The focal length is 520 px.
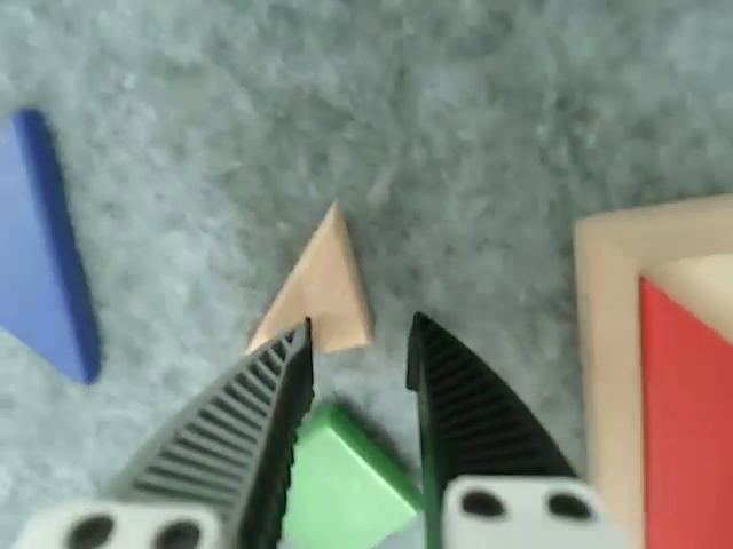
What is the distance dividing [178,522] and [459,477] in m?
0.041

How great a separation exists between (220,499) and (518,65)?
0.096m

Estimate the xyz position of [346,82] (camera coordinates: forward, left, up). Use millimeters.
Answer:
(110, 4, 41)

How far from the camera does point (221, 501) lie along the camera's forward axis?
7.5cm

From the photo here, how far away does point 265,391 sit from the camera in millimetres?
99

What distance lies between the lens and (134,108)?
0.115m

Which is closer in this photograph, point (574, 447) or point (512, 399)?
point (512, 399)

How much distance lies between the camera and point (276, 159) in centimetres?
11.6

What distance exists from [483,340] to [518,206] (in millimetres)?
33

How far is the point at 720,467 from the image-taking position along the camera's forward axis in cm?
11.9

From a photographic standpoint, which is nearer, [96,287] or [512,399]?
[512,399]

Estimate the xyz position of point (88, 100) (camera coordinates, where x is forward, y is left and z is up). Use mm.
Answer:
(116, 62, 39)

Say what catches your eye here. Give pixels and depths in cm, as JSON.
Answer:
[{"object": "tan triangle", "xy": [323, 289], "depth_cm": 11.9}, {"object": "square wooden tray", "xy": [606, 299], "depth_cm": 10.9}]

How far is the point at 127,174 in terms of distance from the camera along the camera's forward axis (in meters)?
0.120

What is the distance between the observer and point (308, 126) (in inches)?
4.45

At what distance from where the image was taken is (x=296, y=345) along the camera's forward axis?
0.367 feet

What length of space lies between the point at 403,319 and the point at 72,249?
82mm
